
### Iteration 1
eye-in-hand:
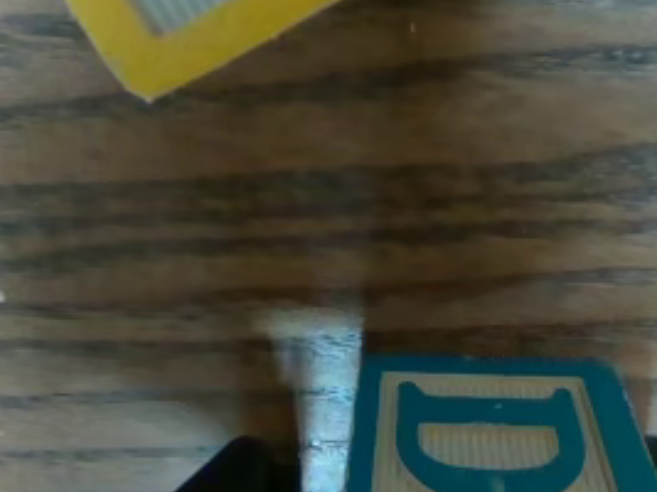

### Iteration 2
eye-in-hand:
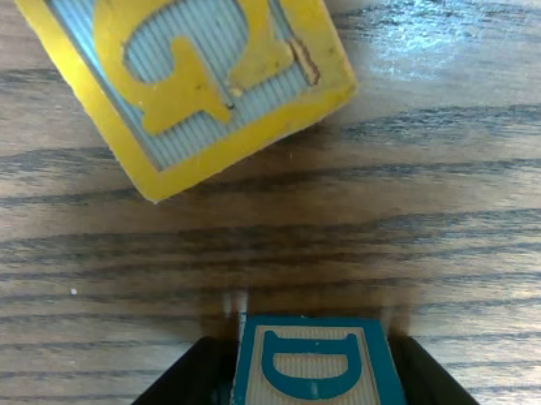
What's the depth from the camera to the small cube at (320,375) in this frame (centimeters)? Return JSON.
{"value_cm": 7.5}
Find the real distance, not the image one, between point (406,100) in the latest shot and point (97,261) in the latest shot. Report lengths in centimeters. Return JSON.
{"value_cm": 7.1}
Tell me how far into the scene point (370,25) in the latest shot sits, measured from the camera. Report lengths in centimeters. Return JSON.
{"value_cm": 7.4}
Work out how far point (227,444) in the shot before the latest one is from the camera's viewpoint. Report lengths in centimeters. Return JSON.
{"value_cm": 9.3}
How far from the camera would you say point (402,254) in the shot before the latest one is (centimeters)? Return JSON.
{"value_cm": 8.9}
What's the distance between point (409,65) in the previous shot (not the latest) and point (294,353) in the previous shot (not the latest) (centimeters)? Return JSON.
{"value_cm": 3.7}
